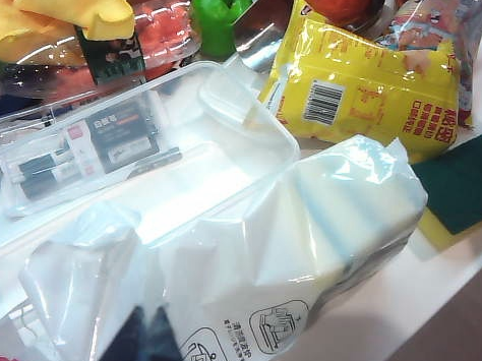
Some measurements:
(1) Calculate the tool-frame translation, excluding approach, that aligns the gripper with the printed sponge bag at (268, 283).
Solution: Right 5 cm, down 13 cm.
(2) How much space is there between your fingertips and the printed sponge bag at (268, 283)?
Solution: 20 cm.
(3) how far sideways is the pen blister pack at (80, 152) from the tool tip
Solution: Left 11 cm.
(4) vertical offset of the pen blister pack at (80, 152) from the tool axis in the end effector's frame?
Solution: Down 15 cm.
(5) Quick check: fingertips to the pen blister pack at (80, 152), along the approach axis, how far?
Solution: 33 cm.
